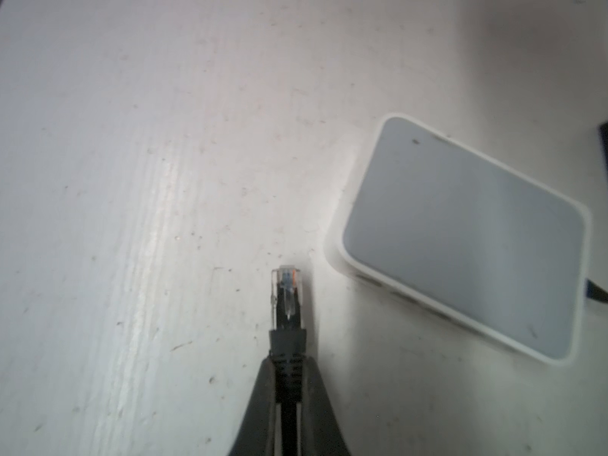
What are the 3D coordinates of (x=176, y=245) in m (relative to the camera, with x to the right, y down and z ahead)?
(-0.056, 0.007, 0.109)

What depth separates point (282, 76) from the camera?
13.5 centimetres

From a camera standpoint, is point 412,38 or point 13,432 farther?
point 412,38

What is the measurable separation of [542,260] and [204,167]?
0.152 meters

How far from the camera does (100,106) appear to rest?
0.116 meters

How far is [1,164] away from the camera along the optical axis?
10.3cm

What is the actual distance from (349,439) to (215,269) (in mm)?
85

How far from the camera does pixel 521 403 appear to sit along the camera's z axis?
0.399 feet

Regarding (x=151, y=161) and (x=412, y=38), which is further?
(x=412, y=38)

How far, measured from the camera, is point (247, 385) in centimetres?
10.3

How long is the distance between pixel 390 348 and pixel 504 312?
4.6 cm

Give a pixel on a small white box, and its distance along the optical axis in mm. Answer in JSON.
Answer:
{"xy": [458, 236], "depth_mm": 109}

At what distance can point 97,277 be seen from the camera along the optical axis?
0.101 meters

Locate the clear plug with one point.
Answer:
(285, 295)

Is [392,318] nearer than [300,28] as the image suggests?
Yes

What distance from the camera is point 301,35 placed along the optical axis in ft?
0.469

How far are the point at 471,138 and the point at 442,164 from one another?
0.052 meters

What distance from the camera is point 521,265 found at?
0.111 m

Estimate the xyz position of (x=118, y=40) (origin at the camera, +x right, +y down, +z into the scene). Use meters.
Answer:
(-0.095, -0.090, 0.124)
